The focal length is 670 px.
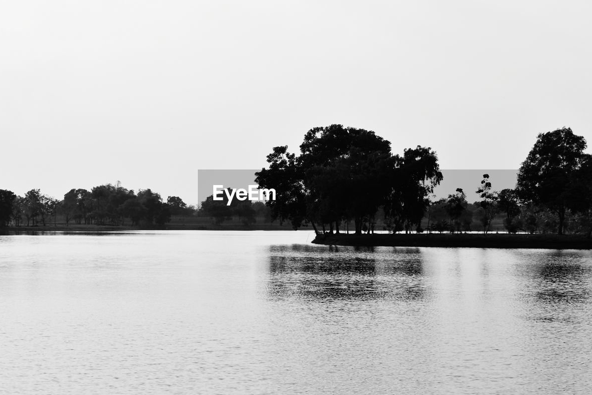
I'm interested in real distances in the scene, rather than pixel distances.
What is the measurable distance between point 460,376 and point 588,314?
11.3 metres

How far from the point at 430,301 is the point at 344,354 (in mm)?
11463

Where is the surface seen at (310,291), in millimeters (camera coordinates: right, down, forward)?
(642, 4225, 30423)

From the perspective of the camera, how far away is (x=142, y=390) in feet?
41.4

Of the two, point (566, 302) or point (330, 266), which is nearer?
point (566, 302)

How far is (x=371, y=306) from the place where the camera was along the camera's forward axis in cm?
2476

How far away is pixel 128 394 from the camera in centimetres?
1230

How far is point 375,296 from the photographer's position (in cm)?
2828

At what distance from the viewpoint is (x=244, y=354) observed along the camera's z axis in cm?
1590

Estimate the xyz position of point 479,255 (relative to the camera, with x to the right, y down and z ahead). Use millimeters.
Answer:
(18176, 5719, 66859)

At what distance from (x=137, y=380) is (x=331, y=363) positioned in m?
4.24

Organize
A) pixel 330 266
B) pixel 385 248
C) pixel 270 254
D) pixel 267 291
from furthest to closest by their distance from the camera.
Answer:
pixel 385 248
pixel 270 254
pixel 330 266
pixel 267 291

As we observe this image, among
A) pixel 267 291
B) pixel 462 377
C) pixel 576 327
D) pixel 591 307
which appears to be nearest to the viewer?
pixel 462 377

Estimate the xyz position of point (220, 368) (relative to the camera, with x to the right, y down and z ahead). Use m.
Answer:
(-1.63, 3.66, 14.45)

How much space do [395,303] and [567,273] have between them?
21522 millimetres

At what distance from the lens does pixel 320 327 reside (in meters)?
19.9

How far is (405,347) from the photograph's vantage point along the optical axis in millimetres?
16677

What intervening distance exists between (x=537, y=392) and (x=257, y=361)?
5941 millimetres

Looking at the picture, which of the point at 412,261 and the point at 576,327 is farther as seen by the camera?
the point at 412,261

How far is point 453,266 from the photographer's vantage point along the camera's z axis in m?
49.3

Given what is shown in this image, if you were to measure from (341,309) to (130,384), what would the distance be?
12.1 metres

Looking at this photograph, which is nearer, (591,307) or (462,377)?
(462,377)

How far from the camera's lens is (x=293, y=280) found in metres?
36.4
